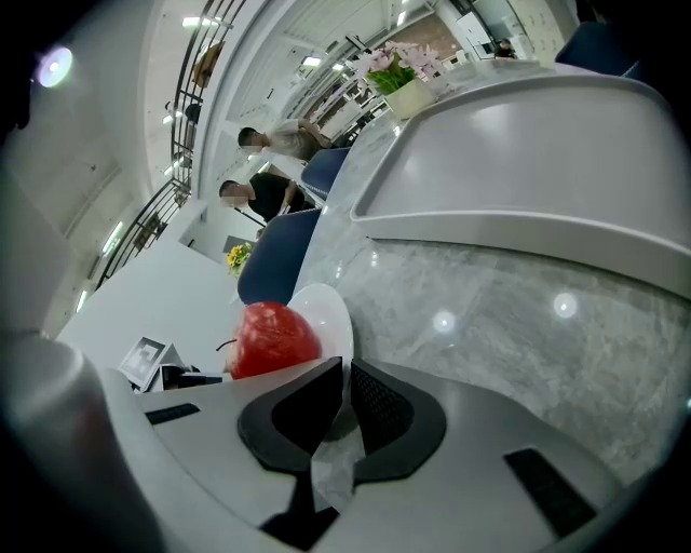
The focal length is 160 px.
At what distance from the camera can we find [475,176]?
10.1cm

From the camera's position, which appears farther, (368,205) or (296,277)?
(296,277)

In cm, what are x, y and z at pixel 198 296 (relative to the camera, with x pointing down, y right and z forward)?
(20.7, -206.1, 180.6)

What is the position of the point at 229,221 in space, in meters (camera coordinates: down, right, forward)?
(-1.772, -3.484, 4.099)

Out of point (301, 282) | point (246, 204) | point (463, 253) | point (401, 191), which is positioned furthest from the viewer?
point (246, 204)

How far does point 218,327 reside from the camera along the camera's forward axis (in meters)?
1.83

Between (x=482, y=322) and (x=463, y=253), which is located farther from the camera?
(x=463, y=253)

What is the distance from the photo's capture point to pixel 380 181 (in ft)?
0.62

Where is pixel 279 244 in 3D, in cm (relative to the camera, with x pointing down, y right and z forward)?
(-10.3, -18.9, 43.2)

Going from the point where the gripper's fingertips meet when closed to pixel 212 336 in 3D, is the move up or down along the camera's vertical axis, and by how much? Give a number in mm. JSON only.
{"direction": "down", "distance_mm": 666}

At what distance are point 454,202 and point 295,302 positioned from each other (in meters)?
0.19

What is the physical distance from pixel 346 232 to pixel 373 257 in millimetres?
93

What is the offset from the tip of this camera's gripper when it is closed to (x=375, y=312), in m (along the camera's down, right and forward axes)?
(-0.026, 0.032, 0.033)

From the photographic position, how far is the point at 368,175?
0.29m

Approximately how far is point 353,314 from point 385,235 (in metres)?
0.09

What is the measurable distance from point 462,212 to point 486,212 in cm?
1.3

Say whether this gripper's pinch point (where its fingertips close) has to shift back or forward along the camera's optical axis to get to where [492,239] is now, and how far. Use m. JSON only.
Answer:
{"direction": "back", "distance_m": 0.029}

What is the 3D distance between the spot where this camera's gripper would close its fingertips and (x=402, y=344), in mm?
47

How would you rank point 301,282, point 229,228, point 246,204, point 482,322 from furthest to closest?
point 229,228 → point 246,204 → point 301,282 → point 482,322

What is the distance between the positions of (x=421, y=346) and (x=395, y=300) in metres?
0.04

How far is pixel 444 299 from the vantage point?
0.329 ft

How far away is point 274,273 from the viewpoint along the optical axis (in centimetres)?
39.8

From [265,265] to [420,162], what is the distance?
39.2cm

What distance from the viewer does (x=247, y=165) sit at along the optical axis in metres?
3.99

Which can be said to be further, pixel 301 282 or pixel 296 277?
pixel 296 277

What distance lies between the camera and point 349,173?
15.44 inches

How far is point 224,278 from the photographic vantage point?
86.96 inches
